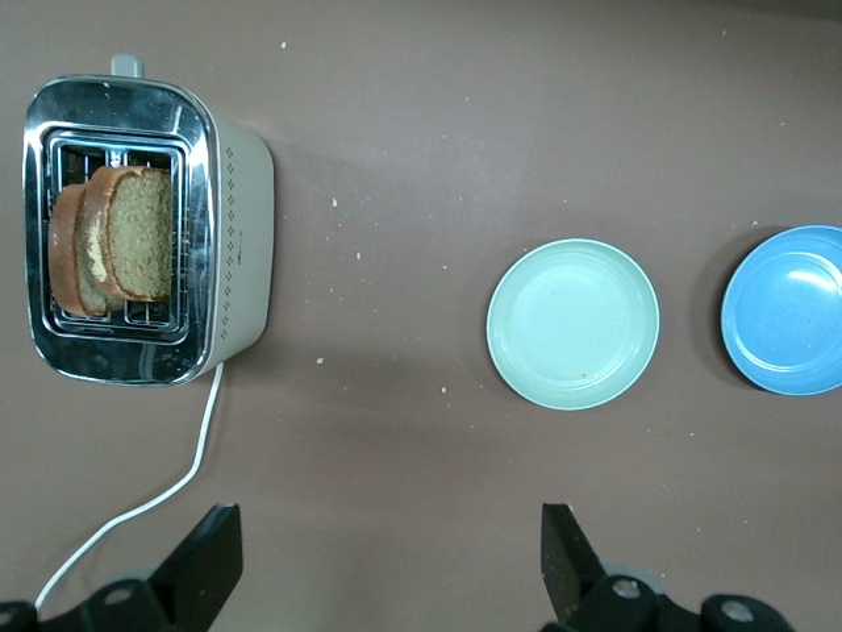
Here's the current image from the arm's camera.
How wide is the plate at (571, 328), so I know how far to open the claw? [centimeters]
The plate at (571, 328) is roughly 19.7 cm across.
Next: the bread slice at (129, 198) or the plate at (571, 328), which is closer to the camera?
Comparing how far the bread slice at (129, 198) and the plate at (571, 328) are from the camera, the nearer is the bread slice.
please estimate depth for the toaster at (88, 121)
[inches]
The toaster at (88, 121) is at a depth of 15.4 in.
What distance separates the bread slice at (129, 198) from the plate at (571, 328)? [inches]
Between the bread slice at (129, 198) and the plate at (571, 328), the distance is 18.2 in.
